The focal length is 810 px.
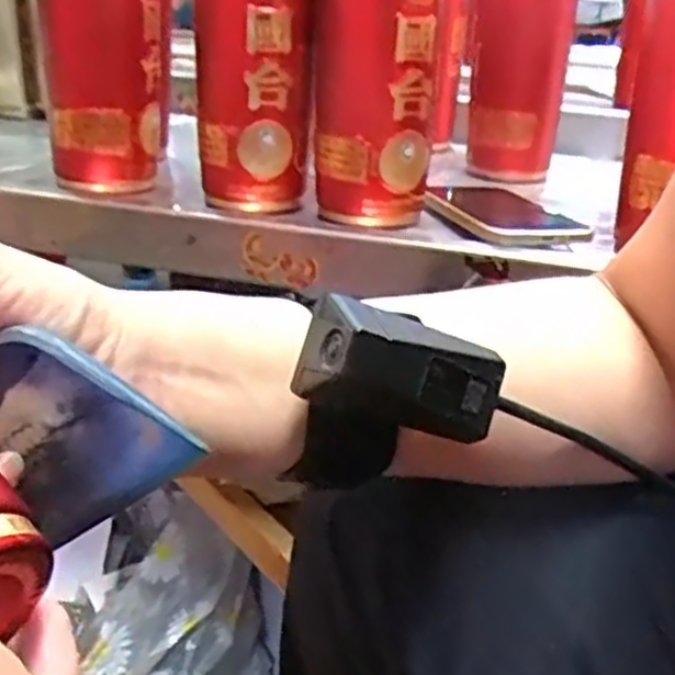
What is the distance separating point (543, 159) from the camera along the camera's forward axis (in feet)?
2.380

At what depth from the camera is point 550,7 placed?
66.9 cm

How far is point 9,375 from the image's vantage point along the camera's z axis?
0.219 meters

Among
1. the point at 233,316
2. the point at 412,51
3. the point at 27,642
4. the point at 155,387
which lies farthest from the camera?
the point at 412,51

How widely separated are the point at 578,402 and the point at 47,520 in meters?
0.191

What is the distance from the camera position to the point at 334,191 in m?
0.559

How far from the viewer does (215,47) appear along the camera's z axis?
537 millimetres

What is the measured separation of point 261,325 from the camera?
280mm

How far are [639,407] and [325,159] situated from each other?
0.972 ft

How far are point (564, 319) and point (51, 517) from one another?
0.686 ft

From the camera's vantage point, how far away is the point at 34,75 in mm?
880

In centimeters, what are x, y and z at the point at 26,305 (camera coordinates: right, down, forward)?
(-8.4, -0.9, 22.2)

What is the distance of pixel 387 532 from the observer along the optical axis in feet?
1.113

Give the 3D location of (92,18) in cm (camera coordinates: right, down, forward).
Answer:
(-17.7, -23.2, 58.8)

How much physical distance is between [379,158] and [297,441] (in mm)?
292

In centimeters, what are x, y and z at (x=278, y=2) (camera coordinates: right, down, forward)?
(-3.8, -21.7, 52.3)

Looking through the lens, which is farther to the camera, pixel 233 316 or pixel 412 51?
pixel 412 51

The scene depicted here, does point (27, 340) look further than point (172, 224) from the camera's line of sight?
No

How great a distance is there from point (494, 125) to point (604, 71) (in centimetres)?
70.7

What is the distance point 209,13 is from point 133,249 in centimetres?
16.2

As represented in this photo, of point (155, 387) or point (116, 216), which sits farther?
point (116, 216)

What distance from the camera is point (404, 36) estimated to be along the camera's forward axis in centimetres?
50.6

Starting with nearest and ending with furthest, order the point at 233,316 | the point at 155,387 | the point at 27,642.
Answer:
1. the point at 27,642
2. the point at 155,387
3. the point at 233,316
